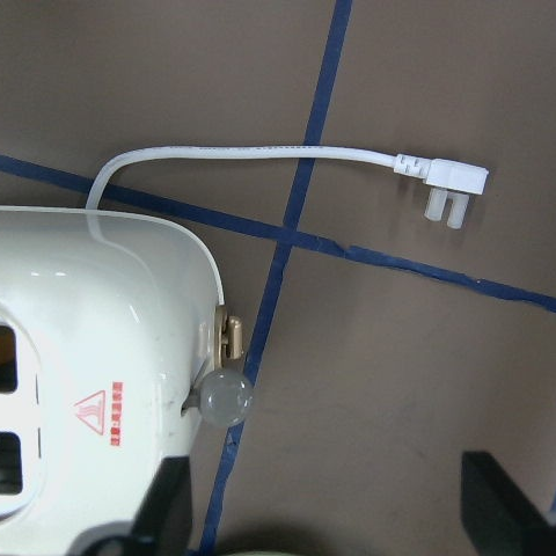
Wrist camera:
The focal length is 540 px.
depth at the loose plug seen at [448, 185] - 318 millimetres
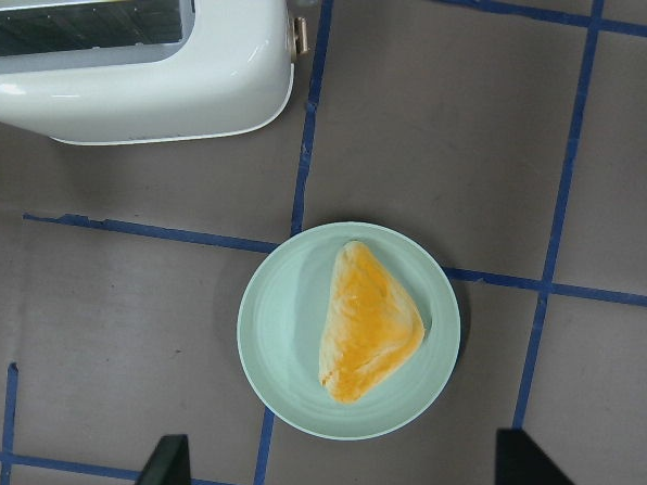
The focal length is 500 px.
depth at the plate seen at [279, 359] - 469 millimetres
